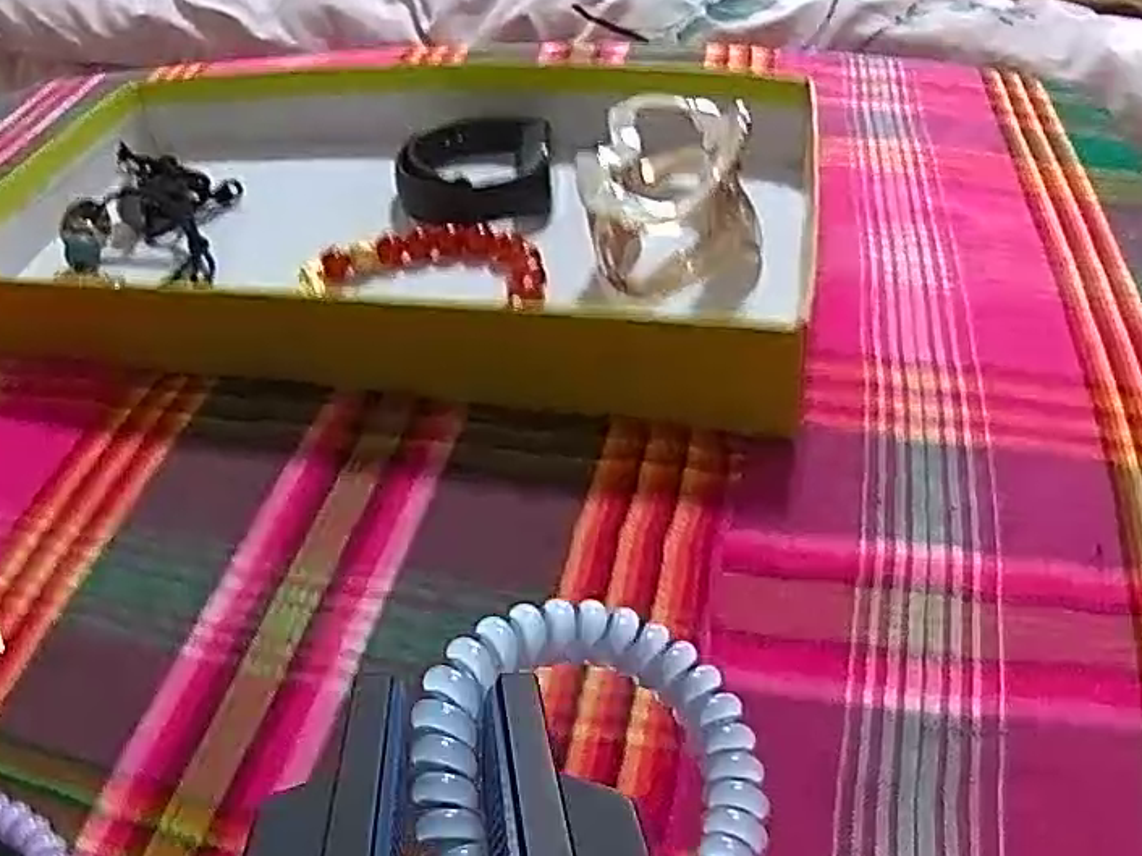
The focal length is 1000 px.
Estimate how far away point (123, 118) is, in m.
0.40
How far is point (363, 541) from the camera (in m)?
0.23
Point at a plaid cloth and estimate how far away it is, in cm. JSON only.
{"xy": [1039, 623], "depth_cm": 18.1}
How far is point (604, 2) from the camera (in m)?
0.65
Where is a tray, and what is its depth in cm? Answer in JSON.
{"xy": [311, 141], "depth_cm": 38.4}
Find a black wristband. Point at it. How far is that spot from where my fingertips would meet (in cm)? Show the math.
Where the fingertips would meet: pixel (443, 732), depth ≈ 12.9 cm
Black wristband: pixel (437, 199), depth ≈ 31.1 cm
Ahead = object depth − fingertip depth = 31.1 − 12.9 = 18.2 cm
Right of the fingertips ≈ 0.0 cm
Down from the fingertips ≈ -11.9 cm
Total distance = √(ahead² + right² + down²) = √(18.2² + 0.0² + (-11.9)²) = 21.7 cm
